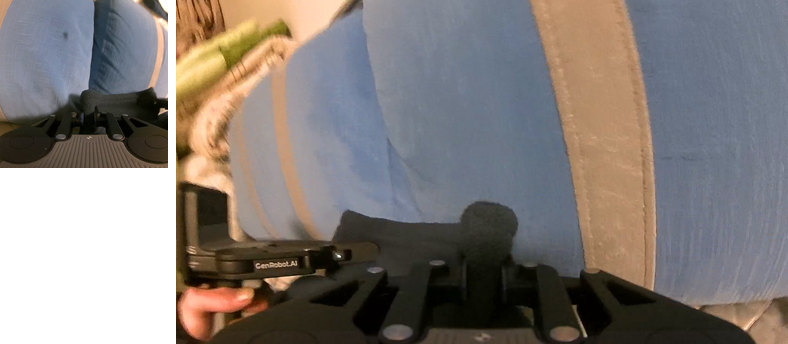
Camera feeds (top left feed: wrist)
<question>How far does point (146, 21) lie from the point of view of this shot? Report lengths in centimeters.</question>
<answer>about 17.4 centimeters</answer>
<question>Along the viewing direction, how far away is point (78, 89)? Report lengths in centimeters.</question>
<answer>about 17.2 centimeters</answer>
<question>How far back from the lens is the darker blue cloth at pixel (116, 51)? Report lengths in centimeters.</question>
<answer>about 17.6 centimeters</answer>
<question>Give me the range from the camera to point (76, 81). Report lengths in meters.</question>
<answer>about 0.166 meters</answer>
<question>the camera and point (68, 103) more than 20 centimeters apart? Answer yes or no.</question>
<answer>no</answer>
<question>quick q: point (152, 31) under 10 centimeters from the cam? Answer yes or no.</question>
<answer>no</answer>
